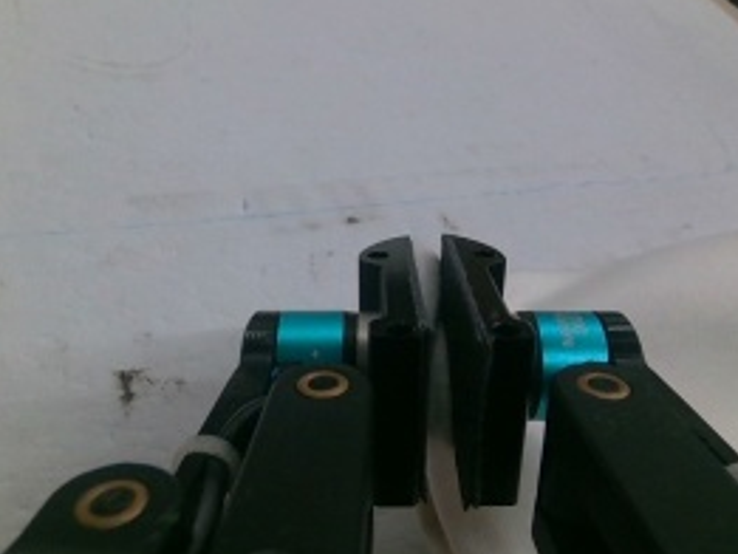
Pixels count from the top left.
Q1. Which one is closer to the lens, pixel (730,148) or pixel (190,91), in this image?
A1. Of pixel (730,148) and pixel (190,91), nearest the camera position is pixel (190,91).

Q2. Give the depth of pixel (631,185) relative to the camera. (Unit: metres)
A2. Pixel (631,185) is at a depth of 0.244 m.

Q3. Could you work out the distance between pixel (176,264) and pixel (680,77)? (Unit: metres)
A3. Pixel (680,77) lies at a distance from pixel (176,264) of about 0.318 m.

Q4. Depth of pixel (176,264) from the viewer? (Unit: metres)
A4. From the viewpoint of this photo, pixel (176,264) is 0.141 m away.

Q5. Looking at this photo, is pixel (272,419) or pixel (41,462) farther from where the picture was taken?
A5. When pixel (272,419) and pixel (41,462) are compared by camera distance, the farther is pixel (41,462).

Q6. Depth reading at pixel (680,77)? (Unit: metres)
A6. The z-distance from the camera to pixel (680,77) is 0.344 m.

